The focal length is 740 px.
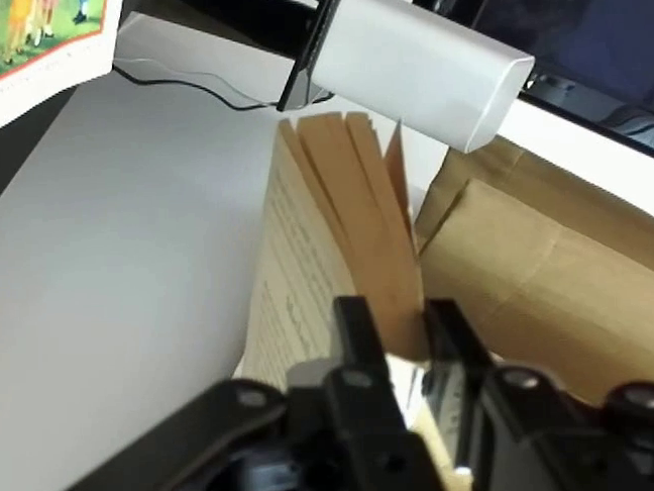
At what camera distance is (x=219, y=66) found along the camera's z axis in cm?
100.5

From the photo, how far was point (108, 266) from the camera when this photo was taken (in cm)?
78.8

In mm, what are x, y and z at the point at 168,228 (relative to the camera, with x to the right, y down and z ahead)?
(-184, -19, 841)

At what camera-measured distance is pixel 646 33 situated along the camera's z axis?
0.83 metres

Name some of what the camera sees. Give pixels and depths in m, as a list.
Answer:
- book (303, 256): 0.201 m

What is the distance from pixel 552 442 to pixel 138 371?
673 millimetres

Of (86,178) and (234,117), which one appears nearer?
(86,178)

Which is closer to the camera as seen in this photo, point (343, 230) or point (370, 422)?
point (370, 422)

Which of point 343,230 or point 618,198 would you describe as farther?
point 618,198

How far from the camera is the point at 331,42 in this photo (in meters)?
0.74

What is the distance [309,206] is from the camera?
195 millimetres

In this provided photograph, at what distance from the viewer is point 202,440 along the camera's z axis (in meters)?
0.10

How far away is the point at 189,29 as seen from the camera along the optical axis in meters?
1.02

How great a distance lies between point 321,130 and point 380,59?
0.56m

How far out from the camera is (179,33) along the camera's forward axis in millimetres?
1011

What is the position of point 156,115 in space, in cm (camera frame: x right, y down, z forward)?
(-21.6, -16.4, 92.5)

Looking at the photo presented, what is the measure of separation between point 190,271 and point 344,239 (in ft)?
2.16

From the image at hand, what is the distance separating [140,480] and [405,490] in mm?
35
